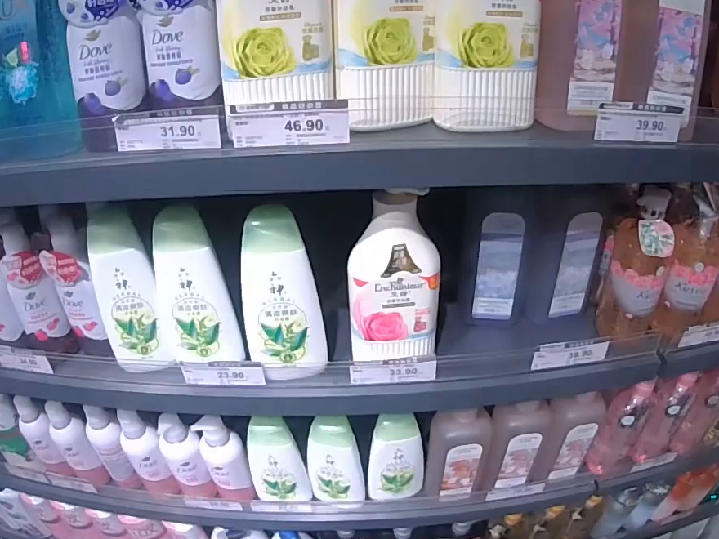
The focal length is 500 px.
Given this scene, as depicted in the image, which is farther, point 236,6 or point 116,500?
point 116,500

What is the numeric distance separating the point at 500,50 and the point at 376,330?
12.53 inches

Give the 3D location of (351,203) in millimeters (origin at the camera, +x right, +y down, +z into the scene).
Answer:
(-8, -67, 507)

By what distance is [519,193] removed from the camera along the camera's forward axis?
0.568m

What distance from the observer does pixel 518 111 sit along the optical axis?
43.5 centimetres

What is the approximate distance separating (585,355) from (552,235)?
157 millimetres

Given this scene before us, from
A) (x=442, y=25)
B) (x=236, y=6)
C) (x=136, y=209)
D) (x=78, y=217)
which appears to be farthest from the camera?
(x=78, y=217)

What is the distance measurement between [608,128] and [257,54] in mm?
322

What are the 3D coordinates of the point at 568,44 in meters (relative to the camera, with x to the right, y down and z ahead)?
(0.191, -0.202, 0.397)

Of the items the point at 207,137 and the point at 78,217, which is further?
the point at 78,217

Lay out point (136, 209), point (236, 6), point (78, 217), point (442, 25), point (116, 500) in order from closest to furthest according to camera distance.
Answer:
point (236, 6) → point (442, 25) → point (136, 209) → point (78, 217) → point (116, 500)

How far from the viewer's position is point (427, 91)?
431 millimetres

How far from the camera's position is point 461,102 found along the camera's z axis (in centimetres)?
42.3

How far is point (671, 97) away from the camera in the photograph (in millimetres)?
404

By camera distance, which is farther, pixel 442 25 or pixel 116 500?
pixel 116 500

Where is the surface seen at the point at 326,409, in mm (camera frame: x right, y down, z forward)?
(-45, 194, 674)

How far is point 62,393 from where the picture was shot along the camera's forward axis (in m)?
0.686

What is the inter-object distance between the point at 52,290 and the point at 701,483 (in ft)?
4.311

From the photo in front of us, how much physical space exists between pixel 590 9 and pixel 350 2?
0.220 metres

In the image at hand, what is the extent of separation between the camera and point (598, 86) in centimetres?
42.0

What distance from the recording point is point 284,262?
20.07 inches

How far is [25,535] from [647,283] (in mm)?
1434

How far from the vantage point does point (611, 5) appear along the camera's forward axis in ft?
1.231
